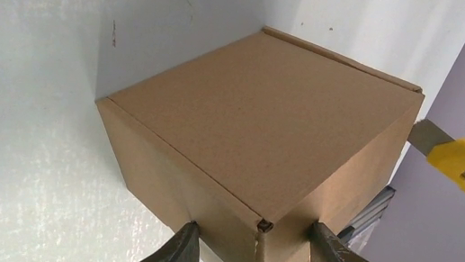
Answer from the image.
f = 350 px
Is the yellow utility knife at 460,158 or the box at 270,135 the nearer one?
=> the box
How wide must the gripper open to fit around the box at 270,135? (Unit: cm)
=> 12.2 centimetres
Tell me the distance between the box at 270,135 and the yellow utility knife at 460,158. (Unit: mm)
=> 96 millimetres
